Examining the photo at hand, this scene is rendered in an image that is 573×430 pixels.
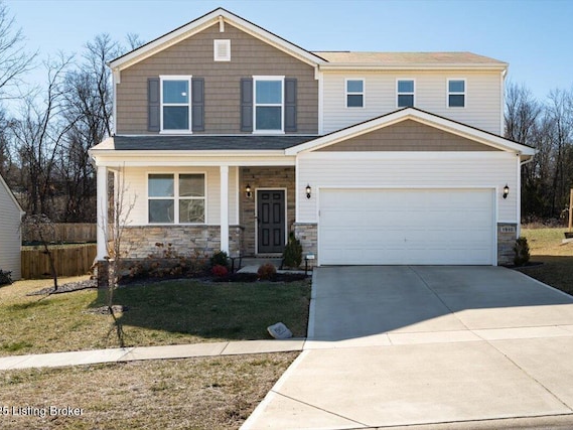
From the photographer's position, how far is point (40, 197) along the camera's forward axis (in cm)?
4113

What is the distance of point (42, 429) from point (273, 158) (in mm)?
11924

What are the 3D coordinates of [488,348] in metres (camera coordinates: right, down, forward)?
(2.93, 1.94, 8.57)

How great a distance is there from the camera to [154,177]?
18672 millimetres

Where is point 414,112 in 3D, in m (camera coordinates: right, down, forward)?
(3.53, -2.83, 16.32)

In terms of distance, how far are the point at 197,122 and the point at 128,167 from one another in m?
2.59

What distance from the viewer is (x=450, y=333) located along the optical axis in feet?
31.9

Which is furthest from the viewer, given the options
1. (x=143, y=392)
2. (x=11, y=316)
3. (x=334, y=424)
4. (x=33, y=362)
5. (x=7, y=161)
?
(x=7, y=161)

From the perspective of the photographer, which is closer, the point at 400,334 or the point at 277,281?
the point at 400,334

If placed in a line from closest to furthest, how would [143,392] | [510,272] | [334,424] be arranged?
[334,424]
[143,392]
[510,272]

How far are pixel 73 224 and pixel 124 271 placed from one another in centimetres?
2362

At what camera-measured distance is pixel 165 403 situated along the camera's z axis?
6.57 metres

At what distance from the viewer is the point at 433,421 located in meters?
5.85

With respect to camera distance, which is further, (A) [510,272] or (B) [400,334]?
(A) [510,272]

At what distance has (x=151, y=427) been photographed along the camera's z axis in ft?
19.1

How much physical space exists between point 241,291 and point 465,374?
695cm

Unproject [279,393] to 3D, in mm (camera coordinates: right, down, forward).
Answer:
(-81, 2062, 6869)

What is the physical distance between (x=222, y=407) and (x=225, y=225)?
429 inches

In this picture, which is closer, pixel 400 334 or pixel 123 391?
pixel 123 391

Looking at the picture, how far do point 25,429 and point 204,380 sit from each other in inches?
89.6

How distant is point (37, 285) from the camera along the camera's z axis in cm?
2115

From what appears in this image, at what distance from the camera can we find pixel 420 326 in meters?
10.3

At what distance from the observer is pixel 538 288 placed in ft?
43.0
